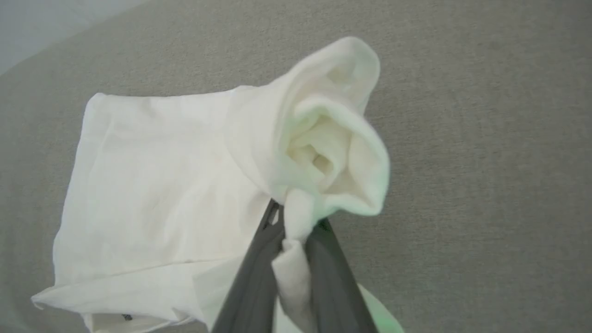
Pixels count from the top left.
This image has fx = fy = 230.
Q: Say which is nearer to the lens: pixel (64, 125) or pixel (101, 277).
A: pixel (101, 277)
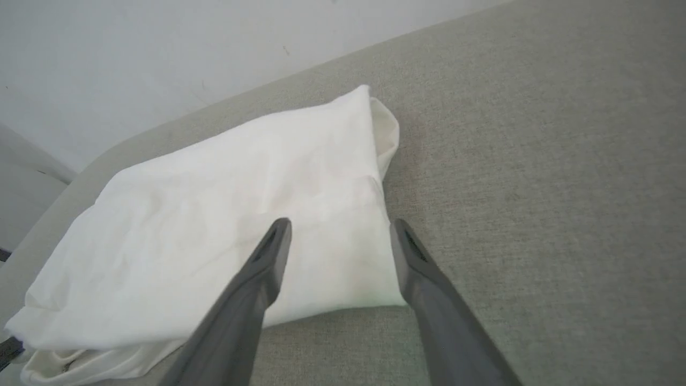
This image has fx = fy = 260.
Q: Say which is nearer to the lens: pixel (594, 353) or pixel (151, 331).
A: pixel (594, 353)
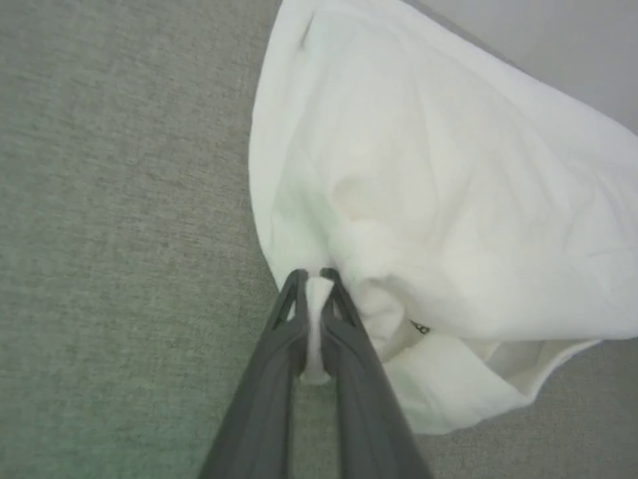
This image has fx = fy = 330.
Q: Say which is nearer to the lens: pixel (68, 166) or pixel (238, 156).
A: pixel (68, 166)
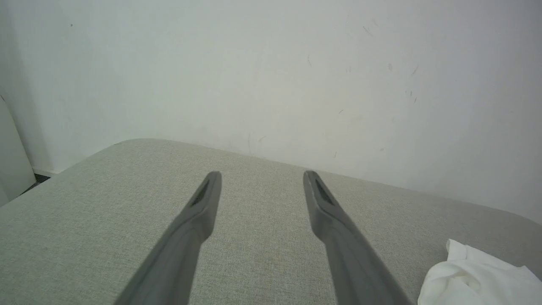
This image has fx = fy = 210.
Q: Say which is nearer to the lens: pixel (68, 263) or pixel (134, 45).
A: pixel (68, 263)
